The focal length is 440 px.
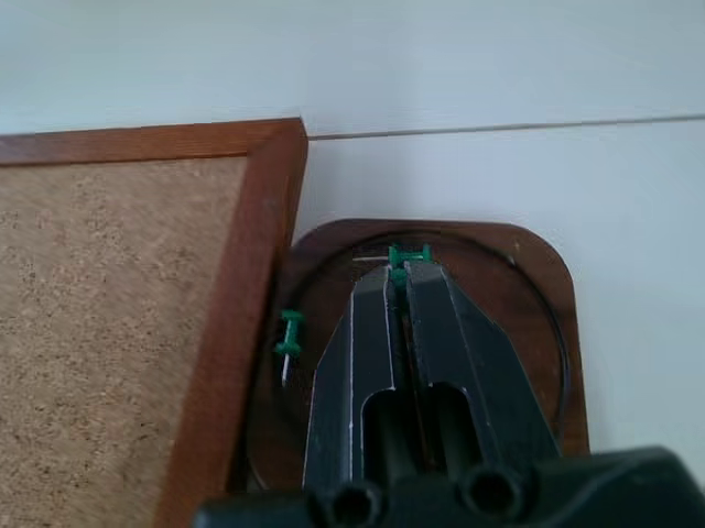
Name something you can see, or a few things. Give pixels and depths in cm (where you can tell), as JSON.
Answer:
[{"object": "green pushpin", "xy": [410, 256]}, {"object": "cork board", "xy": [122, 286], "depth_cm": 14.4}, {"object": "tray", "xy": [540, 330], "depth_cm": 13.0}]

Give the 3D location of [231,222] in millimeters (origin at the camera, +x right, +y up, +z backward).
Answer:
(-40, 14, -151)

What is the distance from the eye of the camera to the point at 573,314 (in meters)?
0.131

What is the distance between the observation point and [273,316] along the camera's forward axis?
13.4cm

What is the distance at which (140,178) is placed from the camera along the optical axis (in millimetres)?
169

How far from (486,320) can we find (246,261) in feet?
0.294

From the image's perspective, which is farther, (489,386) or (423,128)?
(423,128)

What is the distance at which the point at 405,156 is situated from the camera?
192 millimetres

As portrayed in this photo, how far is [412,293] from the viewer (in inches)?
3.08

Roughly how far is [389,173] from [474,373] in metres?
0.136

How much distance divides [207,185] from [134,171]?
0.114ft

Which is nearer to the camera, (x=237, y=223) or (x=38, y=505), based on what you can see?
(x=38, y=505)

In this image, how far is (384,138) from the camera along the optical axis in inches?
7.87

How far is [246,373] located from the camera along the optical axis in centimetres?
12.3

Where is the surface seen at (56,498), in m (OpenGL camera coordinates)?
(-0.077, -0.062, -0.113)

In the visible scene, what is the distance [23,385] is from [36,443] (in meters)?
0.020

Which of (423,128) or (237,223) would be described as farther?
(423,128)

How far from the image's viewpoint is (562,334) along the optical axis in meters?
0.129
